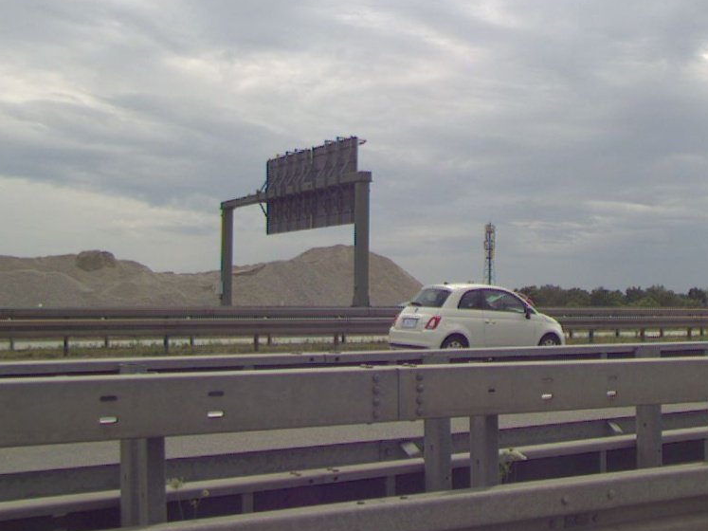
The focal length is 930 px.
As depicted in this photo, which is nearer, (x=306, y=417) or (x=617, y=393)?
(x=306, y=417)

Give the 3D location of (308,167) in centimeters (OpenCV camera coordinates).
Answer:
(-236, -495, 4930)

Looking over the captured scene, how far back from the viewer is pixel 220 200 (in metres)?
57.1

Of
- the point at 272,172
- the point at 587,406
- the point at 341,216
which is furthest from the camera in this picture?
the point at 272,172

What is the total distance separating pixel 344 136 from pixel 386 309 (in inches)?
1217

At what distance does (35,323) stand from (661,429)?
15134mm

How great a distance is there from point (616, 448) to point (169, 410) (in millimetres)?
2811

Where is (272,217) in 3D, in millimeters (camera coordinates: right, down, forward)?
(-4522, -2583, 52590)

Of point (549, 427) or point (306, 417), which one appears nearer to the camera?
point (306, 417)

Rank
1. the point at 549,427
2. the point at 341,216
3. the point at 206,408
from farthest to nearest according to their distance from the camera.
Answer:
the point at 341,216 > the point at 549,427 > the point at 206,408

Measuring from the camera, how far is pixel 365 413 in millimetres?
3210

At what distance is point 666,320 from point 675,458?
22.7m

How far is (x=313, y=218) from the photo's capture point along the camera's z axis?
49.3 meters

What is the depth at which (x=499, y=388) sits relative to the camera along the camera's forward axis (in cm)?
349

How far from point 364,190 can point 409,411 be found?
134 ft

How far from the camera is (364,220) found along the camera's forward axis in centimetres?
4385

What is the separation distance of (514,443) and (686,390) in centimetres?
106

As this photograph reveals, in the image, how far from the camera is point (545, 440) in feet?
15.1

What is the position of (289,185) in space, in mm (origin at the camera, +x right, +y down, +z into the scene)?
(-3363, -4087, 49510)

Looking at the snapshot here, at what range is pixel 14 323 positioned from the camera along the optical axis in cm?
1781

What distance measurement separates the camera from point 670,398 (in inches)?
154

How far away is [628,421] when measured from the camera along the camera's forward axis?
462cm
